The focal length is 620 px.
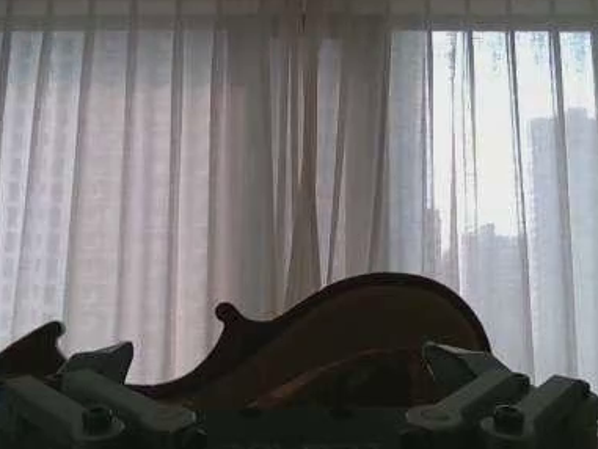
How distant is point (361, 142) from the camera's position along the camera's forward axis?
8.452 ft

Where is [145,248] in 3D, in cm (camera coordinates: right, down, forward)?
(-63.2, 10.1, 248.6)

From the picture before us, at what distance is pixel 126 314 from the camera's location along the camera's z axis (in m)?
2.454

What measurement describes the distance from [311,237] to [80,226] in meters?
0.955

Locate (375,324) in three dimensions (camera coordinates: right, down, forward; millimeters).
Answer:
(220, 289, 1805)

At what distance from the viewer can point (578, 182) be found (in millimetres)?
2541

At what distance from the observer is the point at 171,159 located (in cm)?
253.2

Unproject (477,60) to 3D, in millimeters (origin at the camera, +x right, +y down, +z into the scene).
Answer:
(747, -689, 2621)

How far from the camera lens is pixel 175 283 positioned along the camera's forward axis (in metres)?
2.472

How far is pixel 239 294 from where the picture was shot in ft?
8.062

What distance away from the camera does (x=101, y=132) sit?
2.540 meters

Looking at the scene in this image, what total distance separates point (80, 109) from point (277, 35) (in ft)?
2.935

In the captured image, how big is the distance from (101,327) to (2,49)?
1.295m

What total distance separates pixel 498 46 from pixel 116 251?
1.808 metres

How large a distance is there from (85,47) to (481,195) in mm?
1780

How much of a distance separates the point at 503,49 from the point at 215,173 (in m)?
1.311

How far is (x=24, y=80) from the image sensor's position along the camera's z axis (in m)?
2.562

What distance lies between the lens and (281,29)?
260.4 centimetres
